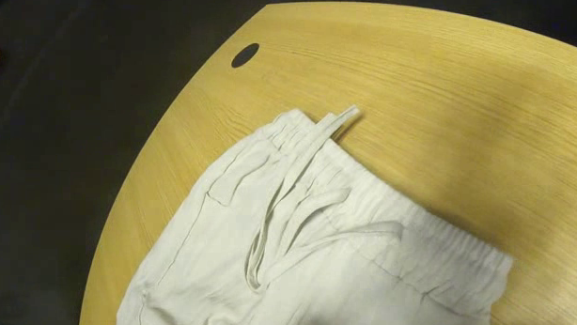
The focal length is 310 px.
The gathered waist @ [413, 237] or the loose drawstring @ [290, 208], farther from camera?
Farther: the loose drawstring
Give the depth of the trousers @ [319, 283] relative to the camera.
It's 0.161 m away.
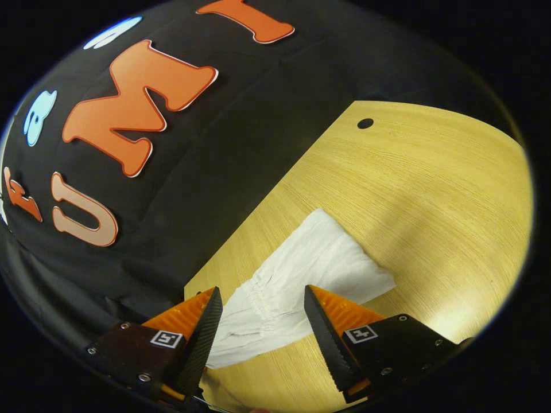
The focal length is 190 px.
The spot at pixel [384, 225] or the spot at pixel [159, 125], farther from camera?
Farther: the spot at pixel [159, 125]
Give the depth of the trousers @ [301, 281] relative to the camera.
It's 0.301 m away.
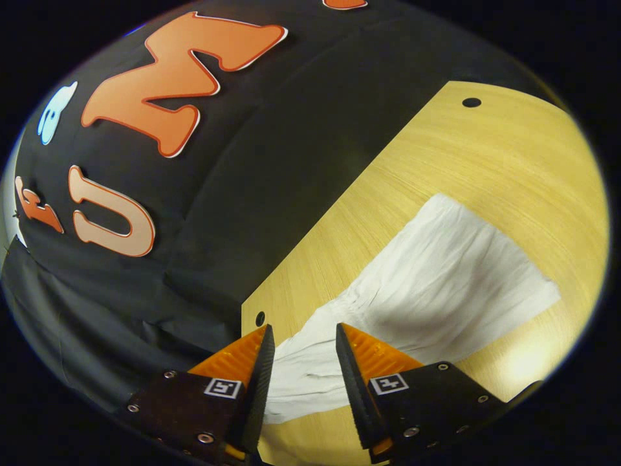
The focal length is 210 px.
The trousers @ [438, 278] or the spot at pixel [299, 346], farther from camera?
Farther: the spot at pixel [299, 346]
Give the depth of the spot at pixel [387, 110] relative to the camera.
It's 0.359 m away.
